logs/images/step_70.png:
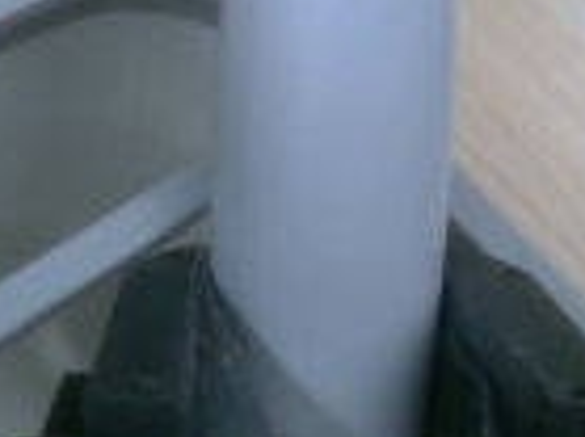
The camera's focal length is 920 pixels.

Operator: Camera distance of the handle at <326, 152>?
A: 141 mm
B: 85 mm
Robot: B
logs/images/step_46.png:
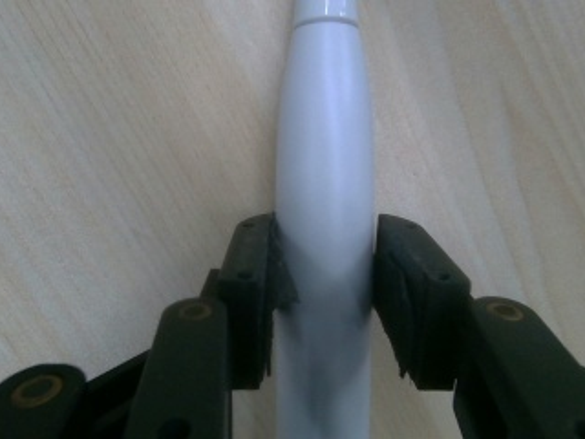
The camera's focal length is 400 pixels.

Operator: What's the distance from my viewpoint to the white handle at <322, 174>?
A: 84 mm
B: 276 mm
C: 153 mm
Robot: A
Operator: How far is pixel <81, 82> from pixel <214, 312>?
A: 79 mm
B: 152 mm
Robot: A
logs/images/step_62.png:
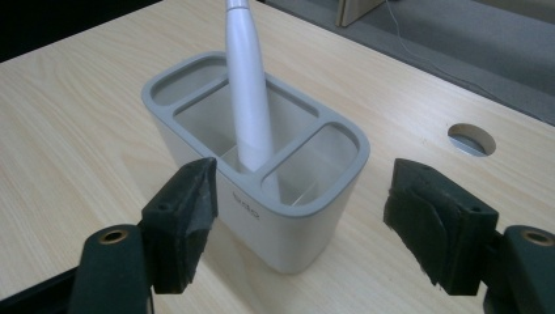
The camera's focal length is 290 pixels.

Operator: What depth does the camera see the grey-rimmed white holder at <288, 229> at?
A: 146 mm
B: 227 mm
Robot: A
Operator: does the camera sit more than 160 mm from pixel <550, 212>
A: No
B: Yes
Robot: B
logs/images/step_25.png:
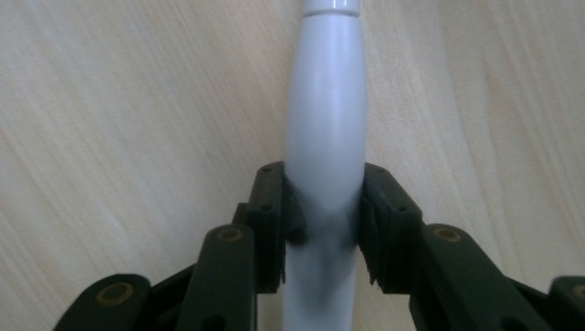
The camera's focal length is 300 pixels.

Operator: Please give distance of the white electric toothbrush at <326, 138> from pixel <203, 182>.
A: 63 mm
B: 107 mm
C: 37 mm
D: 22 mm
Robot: A
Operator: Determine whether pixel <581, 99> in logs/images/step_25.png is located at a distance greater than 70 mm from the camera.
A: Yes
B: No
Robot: A
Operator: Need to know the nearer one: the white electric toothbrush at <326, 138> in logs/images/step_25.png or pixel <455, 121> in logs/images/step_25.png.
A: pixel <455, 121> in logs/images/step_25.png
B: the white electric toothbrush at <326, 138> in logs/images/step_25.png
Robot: B
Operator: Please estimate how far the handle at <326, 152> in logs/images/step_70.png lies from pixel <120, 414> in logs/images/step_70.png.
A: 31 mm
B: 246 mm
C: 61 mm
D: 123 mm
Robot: A
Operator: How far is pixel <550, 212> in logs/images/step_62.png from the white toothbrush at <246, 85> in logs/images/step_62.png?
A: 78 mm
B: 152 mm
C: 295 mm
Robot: C
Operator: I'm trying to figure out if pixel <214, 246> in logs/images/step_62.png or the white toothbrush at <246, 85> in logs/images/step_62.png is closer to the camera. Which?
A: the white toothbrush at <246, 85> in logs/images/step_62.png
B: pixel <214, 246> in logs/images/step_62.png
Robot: A
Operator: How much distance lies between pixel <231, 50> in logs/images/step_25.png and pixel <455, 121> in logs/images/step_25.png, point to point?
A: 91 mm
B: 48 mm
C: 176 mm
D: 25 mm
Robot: A
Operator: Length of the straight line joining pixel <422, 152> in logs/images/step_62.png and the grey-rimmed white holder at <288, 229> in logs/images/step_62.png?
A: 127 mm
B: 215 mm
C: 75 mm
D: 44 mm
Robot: B
